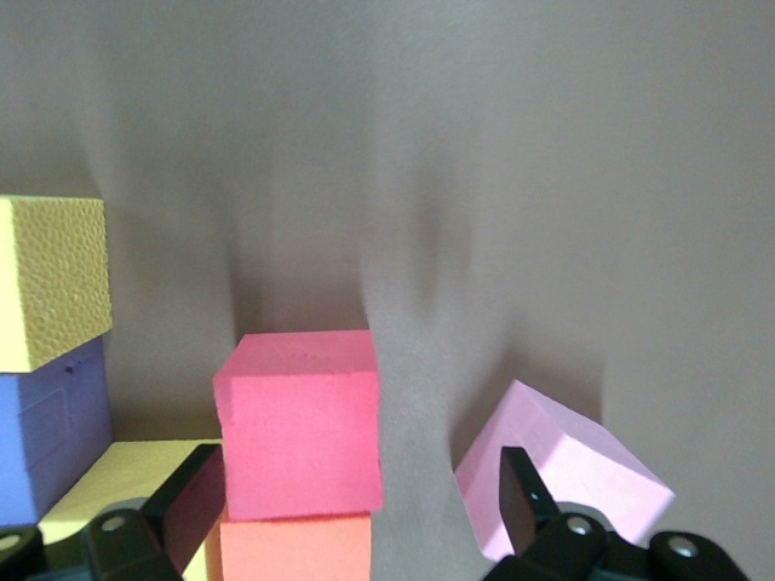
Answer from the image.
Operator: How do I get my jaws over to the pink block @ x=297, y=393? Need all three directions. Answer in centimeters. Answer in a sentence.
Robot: The pink block @ x=297, y=393 is 2.5cm left, 2.5cm up and 1.2cm forward.
